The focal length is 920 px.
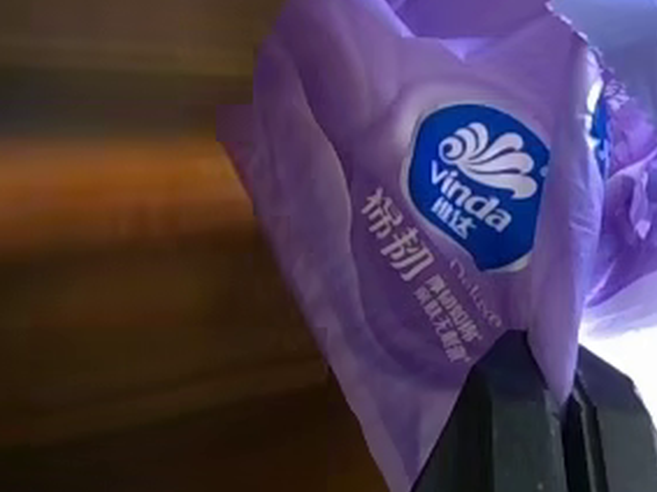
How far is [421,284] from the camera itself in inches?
4.71

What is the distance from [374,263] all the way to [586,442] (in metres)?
0.05

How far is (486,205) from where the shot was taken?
0.374 ft

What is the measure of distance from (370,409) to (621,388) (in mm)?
46

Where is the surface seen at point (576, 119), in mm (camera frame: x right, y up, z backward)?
(29, 15, -106)

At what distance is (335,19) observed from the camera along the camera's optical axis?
138 mm

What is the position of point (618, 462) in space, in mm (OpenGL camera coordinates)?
(25, -19, -76)

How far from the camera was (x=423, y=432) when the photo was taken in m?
0.12

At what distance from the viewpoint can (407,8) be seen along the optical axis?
13.6cm

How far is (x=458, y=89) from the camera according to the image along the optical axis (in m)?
0.12

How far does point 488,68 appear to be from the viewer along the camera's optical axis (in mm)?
118

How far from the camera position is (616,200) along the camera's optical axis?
129mm

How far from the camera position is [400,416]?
11.9cm

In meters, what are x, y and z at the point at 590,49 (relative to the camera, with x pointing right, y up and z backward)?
(0.032, 0.024, -0.111)

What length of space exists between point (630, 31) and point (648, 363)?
0.04m
